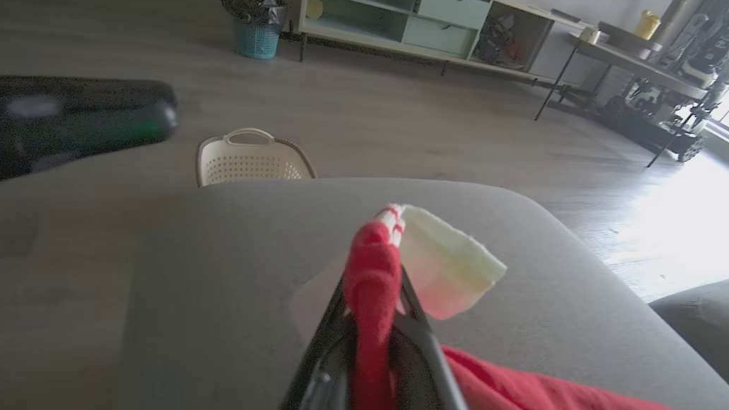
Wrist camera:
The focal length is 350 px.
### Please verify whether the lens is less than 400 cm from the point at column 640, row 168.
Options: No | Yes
Yes

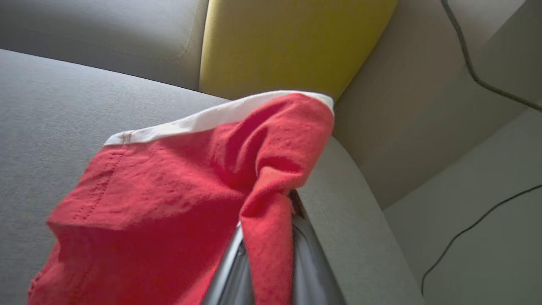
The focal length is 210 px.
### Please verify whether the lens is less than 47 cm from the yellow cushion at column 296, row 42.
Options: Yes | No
Yes

